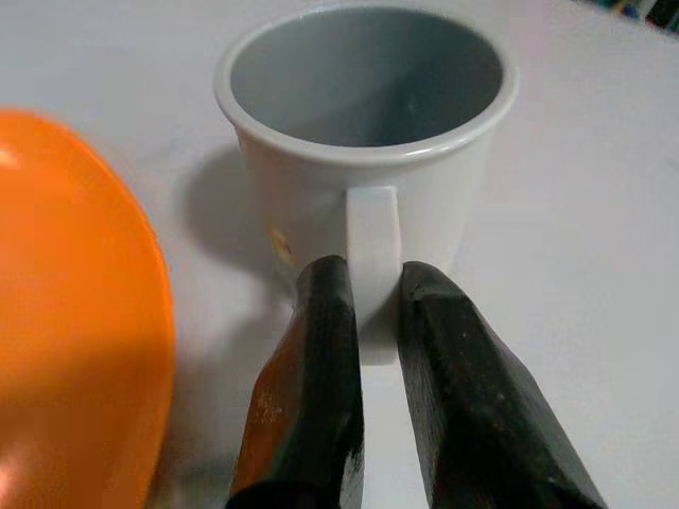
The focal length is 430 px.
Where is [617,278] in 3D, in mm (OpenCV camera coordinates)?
(119, 12, 184)

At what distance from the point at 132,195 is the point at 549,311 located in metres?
0.176

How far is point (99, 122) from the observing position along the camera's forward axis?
0.216m

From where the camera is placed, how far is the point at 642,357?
16.1cm

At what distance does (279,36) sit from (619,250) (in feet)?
0.559

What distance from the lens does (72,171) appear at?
0.599ft

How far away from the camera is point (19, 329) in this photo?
0.149 m

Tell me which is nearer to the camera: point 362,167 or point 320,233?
point 362,167

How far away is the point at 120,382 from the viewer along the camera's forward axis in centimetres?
13.6

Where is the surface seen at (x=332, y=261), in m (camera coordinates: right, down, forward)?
(-0.002, 0.003, 0.092)

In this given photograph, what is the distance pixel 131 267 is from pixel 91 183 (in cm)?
4.7

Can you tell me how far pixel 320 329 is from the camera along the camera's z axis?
0.067 meters

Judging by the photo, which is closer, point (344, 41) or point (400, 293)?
point (400, 293)

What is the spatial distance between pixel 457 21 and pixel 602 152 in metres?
0.149

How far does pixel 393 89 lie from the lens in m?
0.166

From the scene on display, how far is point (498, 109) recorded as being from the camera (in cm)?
11.0

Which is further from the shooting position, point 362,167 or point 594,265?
point 594,265

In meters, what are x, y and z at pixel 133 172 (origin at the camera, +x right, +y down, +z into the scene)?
(-0.095, -0.035, 0.196)

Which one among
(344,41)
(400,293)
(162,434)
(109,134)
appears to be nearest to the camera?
(400,293)

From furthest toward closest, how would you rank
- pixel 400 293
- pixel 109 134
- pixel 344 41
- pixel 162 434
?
1. pixel 109 134
2. pixel 344 41
3. pixel 162 434
4. pixel 400 293

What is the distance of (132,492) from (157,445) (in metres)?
0.012

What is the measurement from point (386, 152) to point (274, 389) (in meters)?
0.058

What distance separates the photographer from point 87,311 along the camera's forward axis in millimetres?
153
